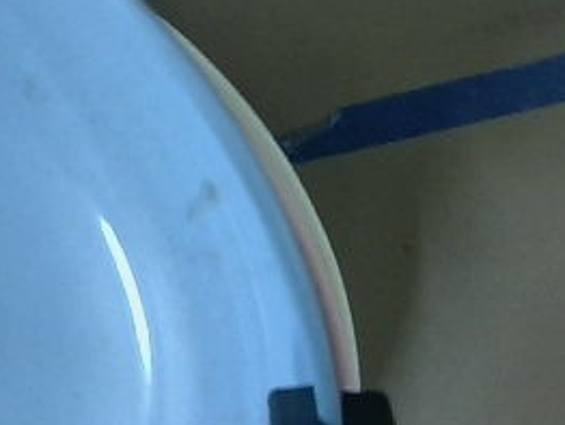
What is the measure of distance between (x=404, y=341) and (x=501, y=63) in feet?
0.216

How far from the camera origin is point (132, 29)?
0.167 m

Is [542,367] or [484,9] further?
[542,367]

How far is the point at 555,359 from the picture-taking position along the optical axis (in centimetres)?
22.3

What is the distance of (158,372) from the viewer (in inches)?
7.82

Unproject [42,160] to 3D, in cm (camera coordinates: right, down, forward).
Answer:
(-4.7, -1.0, 19.6)

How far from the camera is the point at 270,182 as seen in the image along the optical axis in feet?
0.555

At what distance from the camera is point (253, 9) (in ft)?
0.658

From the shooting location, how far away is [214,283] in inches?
7.20

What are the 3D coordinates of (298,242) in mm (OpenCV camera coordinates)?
(3, 5, 167)

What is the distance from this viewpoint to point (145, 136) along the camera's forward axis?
0.178 meters

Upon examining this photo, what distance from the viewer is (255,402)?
185 mm

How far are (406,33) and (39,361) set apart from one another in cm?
10.1

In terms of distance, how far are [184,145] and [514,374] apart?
97 millimetres

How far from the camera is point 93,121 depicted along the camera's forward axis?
184 mm

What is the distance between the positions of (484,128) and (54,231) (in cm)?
8.9

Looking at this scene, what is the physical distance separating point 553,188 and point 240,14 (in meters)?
0.073

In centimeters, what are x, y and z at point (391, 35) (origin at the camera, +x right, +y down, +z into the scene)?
(2.2, -3.5, 19.9)

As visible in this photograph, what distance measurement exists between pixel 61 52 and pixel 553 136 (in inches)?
3.89

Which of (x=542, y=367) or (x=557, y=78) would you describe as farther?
(x=542, y=367)
